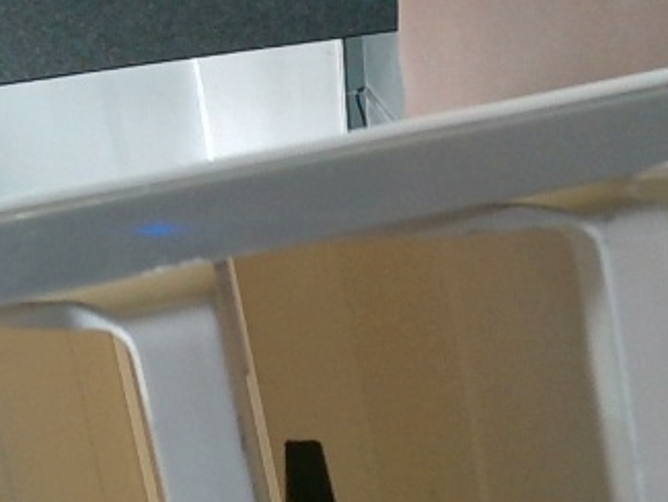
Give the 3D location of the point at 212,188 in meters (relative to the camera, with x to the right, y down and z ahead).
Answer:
(-0.015, -0.008, 0.099)

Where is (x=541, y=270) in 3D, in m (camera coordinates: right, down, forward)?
(0.037, 0.003, 0.144)

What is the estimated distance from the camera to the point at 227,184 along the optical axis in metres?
0.10

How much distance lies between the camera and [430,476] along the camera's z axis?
0.737 ft

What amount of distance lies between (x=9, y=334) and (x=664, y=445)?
0.464 ft

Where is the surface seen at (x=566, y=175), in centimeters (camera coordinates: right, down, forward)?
(3.1, -1.0, 10.7)

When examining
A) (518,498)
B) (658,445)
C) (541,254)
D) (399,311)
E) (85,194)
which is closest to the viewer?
(85,194)

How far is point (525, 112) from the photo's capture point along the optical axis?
10.4 cm

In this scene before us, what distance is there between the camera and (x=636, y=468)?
122mm

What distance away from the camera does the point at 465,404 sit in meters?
0.21

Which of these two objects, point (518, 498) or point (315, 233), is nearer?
point (315, 233)

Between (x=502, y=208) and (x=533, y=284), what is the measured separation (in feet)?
0.12

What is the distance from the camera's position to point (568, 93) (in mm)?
107

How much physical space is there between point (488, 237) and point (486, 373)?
3.9cm

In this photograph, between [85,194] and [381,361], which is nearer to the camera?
[85,194]

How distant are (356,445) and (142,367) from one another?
13.5cm

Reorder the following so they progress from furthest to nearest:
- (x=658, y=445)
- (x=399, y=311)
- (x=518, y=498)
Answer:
(x=399, y=311) > (x=518, y=498) > (x=658, y=445)

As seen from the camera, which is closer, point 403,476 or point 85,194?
point 85,194

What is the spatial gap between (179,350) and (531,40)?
29.2cm

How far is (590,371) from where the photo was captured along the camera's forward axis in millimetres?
131

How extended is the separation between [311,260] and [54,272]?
13.1cm

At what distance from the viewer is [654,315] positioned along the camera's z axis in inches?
4.60

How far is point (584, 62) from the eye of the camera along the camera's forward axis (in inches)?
12.26
